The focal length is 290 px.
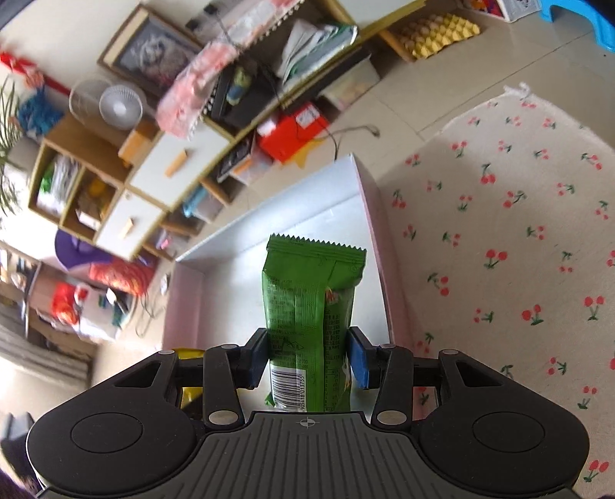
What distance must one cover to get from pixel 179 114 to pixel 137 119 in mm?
231

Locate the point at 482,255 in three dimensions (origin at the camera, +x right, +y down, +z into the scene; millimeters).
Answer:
(111, -6, 160)

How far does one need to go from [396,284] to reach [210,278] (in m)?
0.236

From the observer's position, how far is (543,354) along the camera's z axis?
11.3 cm

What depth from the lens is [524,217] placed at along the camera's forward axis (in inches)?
5.73

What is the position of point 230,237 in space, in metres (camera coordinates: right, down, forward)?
(-0.081, -0.029, 0.292)

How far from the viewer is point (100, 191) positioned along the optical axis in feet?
3.227

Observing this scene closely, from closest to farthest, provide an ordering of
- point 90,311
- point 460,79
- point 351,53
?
point 460,79
point 351,53
point 90,311

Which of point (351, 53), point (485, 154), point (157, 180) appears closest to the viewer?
point (485, 154)

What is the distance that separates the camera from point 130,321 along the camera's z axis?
1.441m

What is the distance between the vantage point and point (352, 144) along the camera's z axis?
0.777 meters

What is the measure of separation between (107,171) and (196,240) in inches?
19.51

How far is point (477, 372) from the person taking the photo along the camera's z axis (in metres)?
0.071

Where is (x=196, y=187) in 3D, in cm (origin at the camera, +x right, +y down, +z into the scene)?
(-43.8, -30.6, 104.1)

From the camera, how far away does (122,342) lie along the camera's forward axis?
1469 mm

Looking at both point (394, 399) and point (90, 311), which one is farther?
point (90, 311)

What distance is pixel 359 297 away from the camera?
20.6 cm

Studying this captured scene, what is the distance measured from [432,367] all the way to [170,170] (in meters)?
1.000

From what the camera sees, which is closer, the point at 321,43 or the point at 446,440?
the point at 446,440

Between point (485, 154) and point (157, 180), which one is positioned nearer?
point (485, 154)

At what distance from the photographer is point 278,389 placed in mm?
122

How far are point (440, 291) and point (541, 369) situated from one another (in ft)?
0.276

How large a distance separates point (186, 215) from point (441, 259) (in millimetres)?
1086
